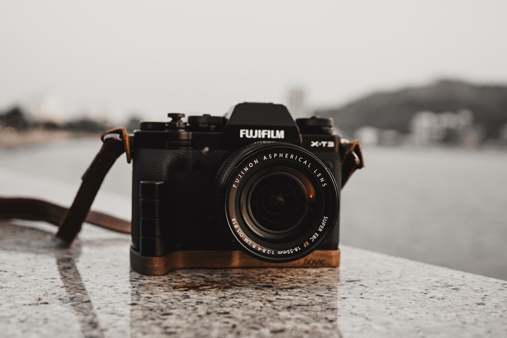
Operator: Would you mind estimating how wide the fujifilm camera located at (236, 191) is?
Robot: 5.0 inches.
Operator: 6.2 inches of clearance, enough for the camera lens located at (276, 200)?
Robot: Yes.
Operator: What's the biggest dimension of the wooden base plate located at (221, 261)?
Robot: 5.1 inches.
